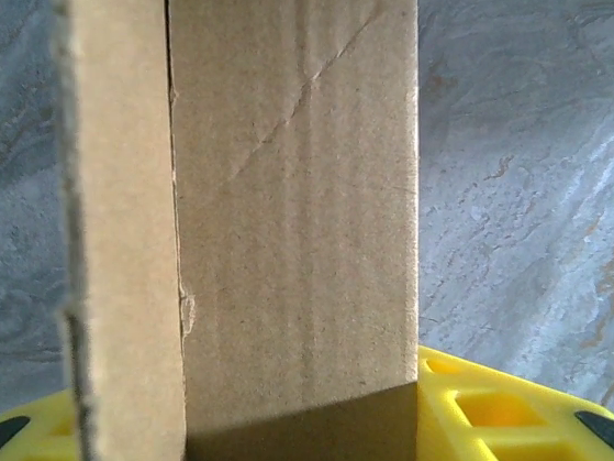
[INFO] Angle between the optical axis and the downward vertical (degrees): 11°
